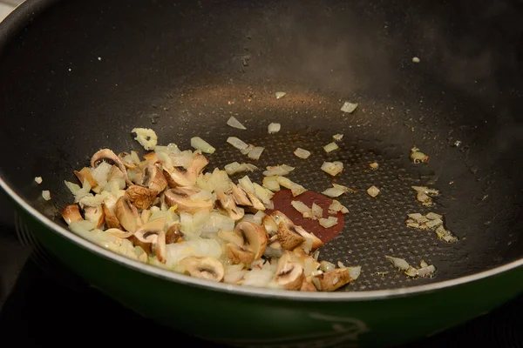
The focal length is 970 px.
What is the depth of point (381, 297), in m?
0.439
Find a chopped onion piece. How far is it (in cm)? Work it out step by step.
Pixel: (239, 168)
Opposite edges: (225, 168), (257, 167)
Size in the image = √((257 - 225)² + (168 - 167)²) = 32 px
True size ≈ 2.1 cm
Distance from the camera = focal length × true size / size in the image = 970 × 2.1 / 32 = 63.7 cm
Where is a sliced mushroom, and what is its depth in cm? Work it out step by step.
Pixel: (186, 200)
Opposite edges: (165, 194), (212, 206)
Size in the image = √((212 - 165)² + (206 - 194)²) = 49 px
True size ≈ 3.0 cm
Distance from the camera = focal length × true size / size in the image = 970 × 3.0 / 49 = 59.4 cm
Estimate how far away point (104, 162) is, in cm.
61.3
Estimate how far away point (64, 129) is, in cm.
61.4
